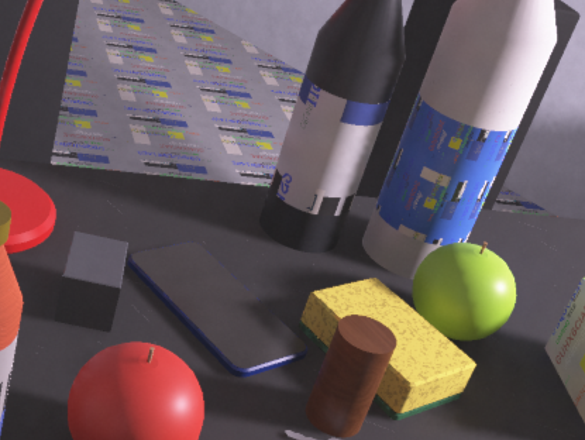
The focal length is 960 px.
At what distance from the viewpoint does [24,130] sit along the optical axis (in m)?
1.784

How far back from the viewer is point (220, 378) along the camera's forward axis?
26.97 inches

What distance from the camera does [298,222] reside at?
2.811ft

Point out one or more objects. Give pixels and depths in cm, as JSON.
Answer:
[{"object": "bottle", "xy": [468, 106], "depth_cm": 80.4}]

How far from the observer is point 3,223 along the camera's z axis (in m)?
0.459

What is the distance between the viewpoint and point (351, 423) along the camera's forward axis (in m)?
0.665

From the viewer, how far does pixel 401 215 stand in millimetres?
863

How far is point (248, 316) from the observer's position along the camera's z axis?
2.448 ft

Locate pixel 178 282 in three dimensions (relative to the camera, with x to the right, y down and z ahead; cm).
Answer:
(-9.1, 5.0, 75.7)

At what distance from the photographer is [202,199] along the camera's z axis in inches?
35.45
